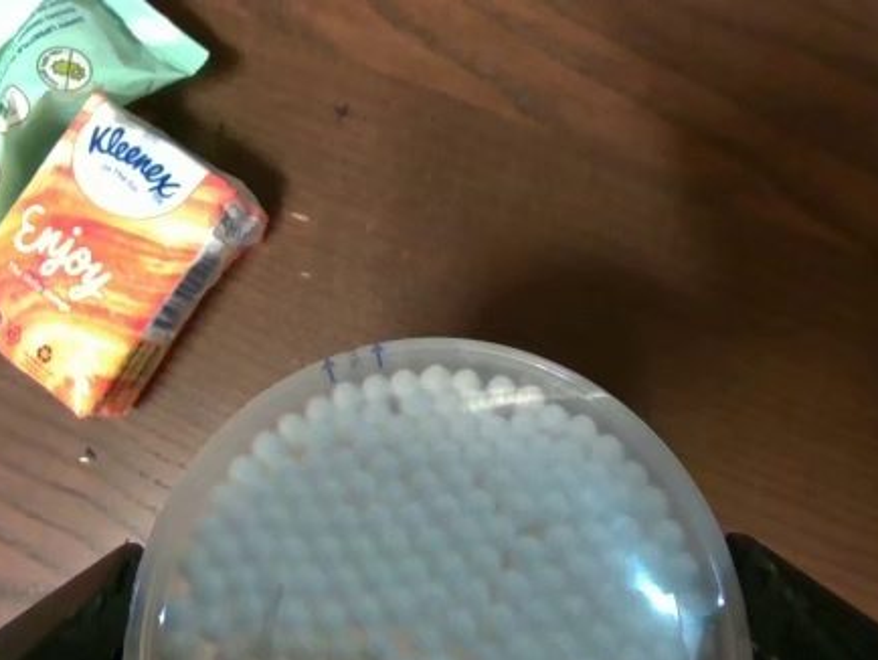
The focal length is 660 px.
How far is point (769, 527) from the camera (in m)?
0.189
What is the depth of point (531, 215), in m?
0.198
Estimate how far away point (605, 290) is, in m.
0.196
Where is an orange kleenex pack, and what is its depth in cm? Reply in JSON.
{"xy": [108, 239], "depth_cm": 17.1}
